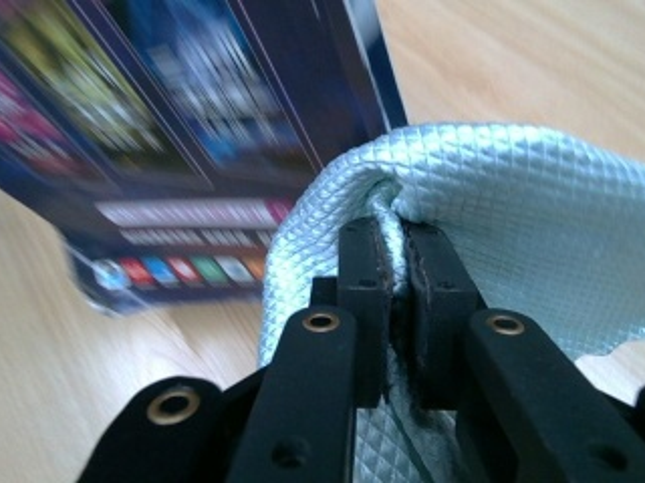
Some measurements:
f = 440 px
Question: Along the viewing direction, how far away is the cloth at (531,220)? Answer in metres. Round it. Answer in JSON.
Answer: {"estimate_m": 0.10}

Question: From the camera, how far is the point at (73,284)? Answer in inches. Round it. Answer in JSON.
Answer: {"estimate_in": 11}

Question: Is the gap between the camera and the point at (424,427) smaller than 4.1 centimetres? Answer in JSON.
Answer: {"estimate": false}

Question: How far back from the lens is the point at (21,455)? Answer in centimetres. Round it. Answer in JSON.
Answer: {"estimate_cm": 24}

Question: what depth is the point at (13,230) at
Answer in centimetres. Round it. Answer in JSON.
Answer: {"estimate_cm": 31}

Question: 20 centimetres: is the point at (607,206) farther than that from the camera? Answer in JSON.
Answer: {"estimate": false}

